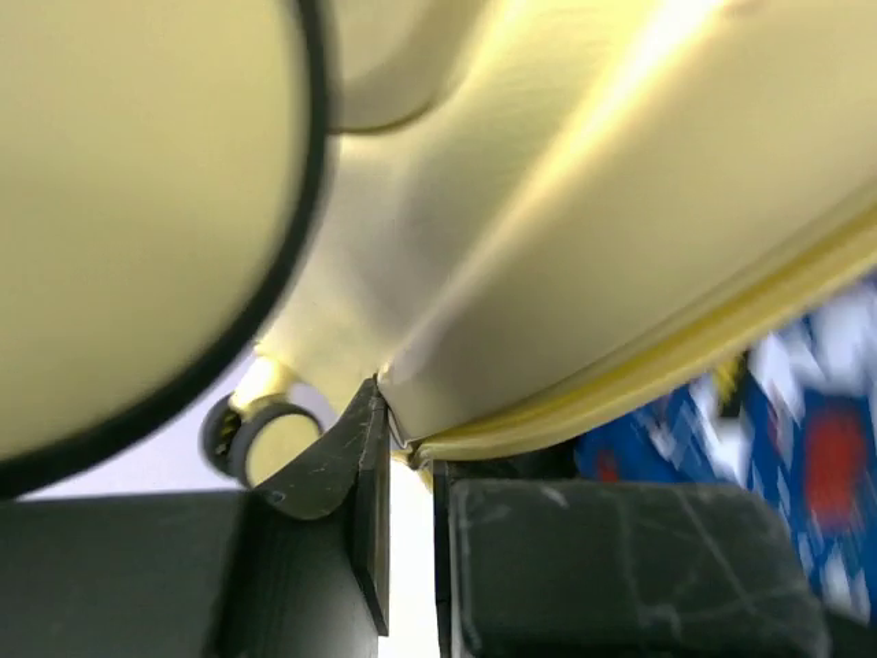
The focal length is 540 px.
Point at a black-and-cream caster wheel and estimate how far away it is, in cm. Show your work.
Position in the image: (281, 431)
Edges: (230, 473), (306, 410)
Span in the image = √((306 - 230)² + (473 - 410)²) = 99 px
Real span ≈ 7.5 cm
Depth = focal length · real span / span in the image = 540 · 7.5 / 99 = 40.9 cm
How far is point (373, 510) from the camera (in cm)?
11.1
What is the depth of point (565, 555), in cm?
3.6
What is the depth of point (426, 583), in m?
0.429
